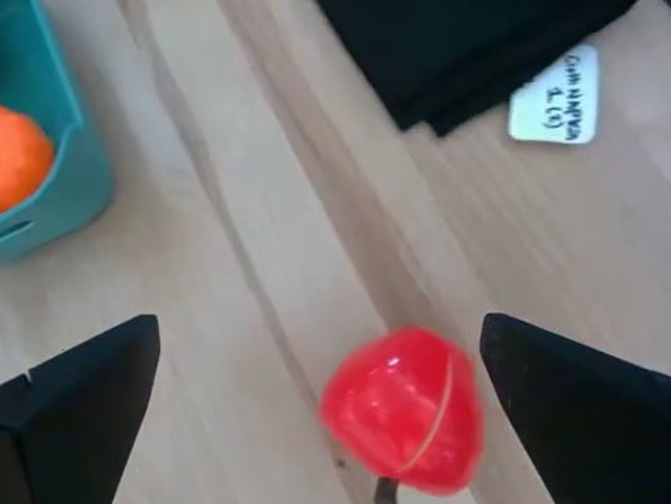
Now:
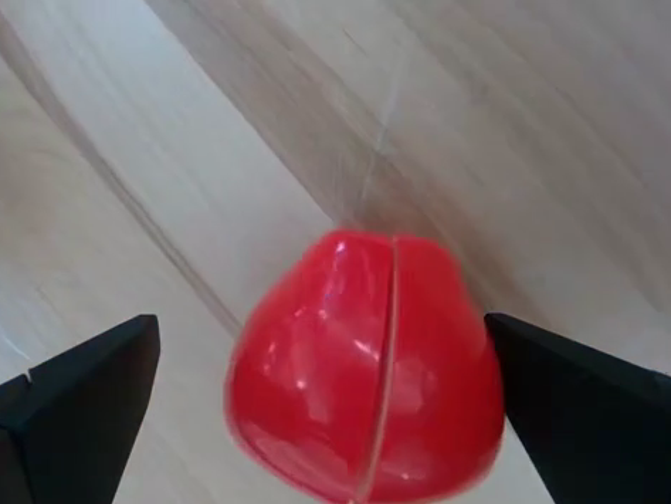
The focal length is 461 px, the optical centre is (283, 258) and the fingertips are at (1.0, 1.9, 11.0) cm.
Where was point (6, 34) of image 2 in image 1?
[201, 149]
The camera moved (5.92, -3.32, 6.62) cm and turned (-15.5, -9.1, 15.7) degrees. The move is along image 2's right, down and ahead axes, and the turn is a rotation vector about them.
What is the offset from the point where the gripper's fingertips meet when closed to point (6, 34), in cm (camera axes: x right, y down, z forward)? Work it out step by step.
Same point in image 1: (201, 149)
Lens distortion: small
Without the rotation = (201, 149) rotated by (15.5, 9.1, -15.7) degrees = (224, 30)
Shift in x = 224 - 6 = 218 px
Pixels from centre = 224 - 283 = -59 px
Depth = (focal length * move right - pixels from centre * move ahead) / shift = (461 * 5.92 - (-59) * 6.62) / 218 = (2729.12 - (-390.58)) / 218 = 3119.7 / 218 = 14.3 cm
Right of the camera = (x - centre x) * depth / focal length = (6 - 283) * 14.3 / 461 = -8.6 cm
Down from the camera = (y - centre y) * depth / focal length = (34 - 258) * 14.3 / 461 = -6.9 cm
Offset = (right, down, depth) - fingertips = (-8.6, -6.9, 14.3) - (1.0, 1.9, 11.0) = (-9.6, -8.8, 3.3) cm
Would the fingertips close on that exact spot? no
